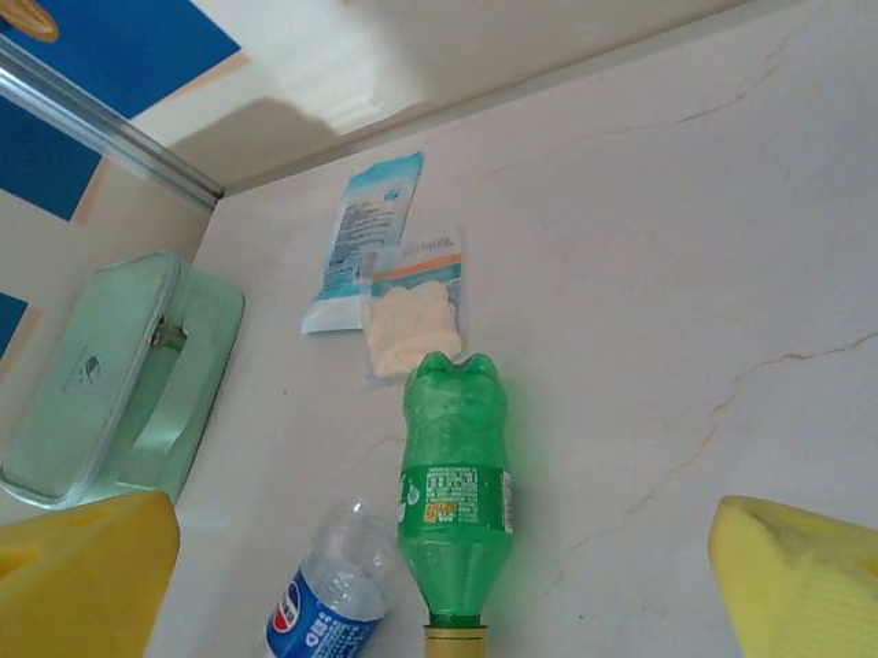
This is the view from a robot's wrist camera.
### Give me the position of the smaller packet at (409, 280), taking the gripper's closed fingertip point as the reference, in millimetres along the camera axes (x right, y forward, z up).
(-22, 330, 72)

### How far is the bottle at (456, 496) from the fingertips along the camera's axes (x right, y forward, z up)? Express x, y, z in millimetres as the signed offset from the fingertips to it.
(8, 173, -50)

